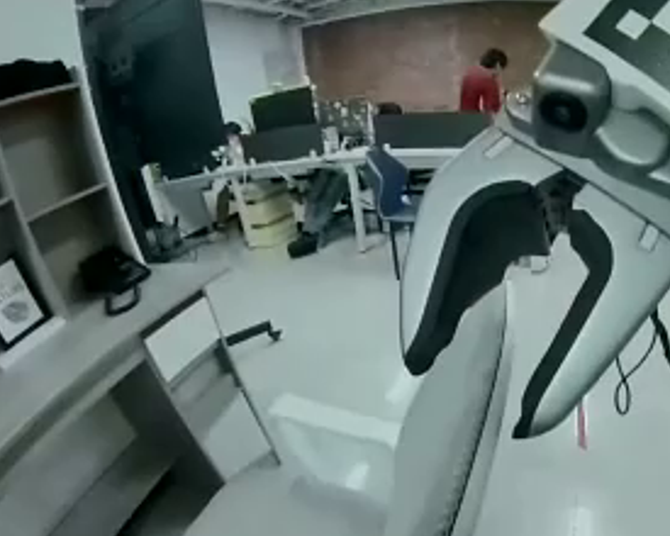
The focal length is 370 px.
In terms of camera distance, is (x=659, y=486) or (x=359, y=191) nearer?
(x=659, y=486)

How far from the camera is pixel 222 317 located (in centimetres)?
245.4

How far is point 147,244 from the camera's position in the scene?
5.390ft

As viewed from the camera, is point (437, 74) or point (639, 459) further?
point (437, 74)

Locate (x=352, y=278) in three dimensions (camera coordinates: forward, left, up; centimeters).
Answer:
(262.6, -11.5, -7.3)

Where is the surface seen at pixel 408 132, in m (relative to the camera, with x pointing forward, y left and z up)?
(2.558, -0.462, 0.941)

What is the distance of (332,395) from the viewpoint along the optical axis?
1.518 meters

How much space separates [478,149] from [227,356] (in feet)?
3.363

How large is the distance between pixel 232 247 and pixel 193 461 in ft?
10.219

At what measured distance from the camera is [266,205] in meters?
3.680

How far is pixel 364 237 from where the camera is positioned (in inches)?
123.92

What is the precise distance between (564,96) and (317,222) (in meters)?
3.377

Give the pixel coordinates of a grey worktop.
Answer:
(32, 425)

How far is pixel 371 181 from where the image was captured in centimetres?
232.2

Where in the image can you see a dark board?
[164,57]

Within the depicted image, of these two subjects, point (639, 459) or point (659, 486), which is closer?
point (659, 486)

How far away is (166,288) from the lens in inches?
37.53

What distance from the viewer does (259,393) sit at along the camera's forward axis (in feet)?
5.361

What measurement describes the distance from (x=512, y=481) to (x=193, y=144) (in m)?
1.659
